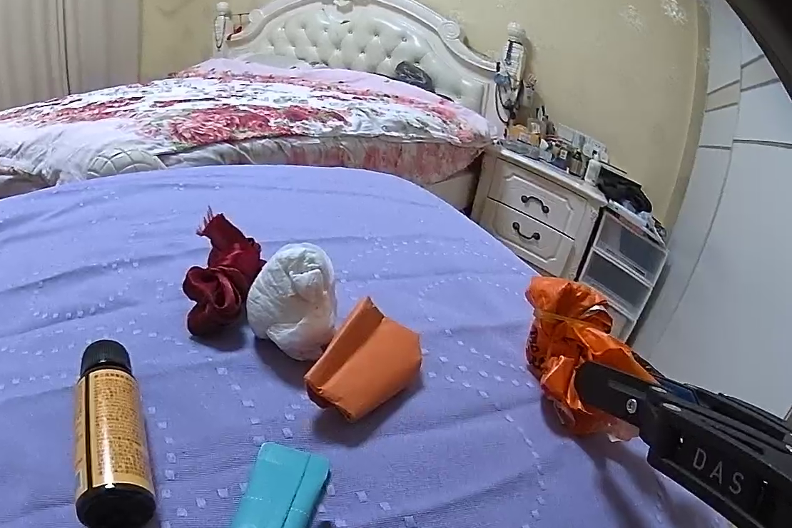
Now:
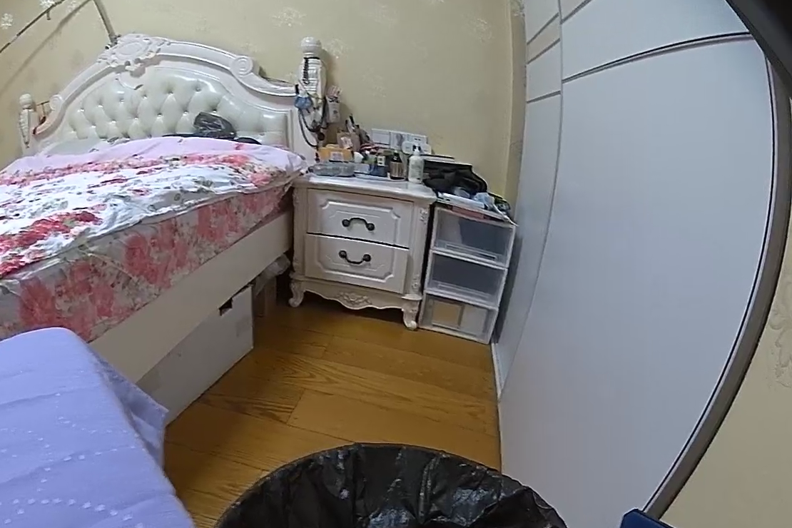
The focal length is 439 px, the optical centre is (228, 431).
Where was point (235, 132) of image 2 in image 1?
[433, 88]
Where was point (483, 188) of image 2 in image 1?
[648, 208]
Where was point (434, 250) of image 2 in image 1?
[595, 248]
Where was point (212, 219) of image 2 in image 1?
[424, 156]
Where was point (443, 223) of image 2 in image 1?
[608, 228]
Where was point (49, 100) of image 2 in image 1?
[248, 12]
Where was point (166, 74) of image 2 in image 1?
[374, 18]
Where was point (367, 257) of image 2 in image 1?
[536, 235]
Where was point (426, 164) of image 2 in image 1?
[602, 170]
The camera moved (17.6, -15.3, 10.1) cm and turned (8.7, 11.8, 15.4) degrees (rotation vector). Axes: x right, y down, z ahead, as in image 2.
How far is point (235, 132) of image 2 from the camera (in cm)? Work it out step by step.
In image 1: (433, 88)
Lens distortion: too large to triangulate
Depth by eye ~ 166.9 cm
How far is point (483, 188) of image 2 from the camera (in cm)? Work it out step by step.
In image 1: (648, 208)
Lens distortion: too large to triangulate
Depth by eye ~ 122.3 cm
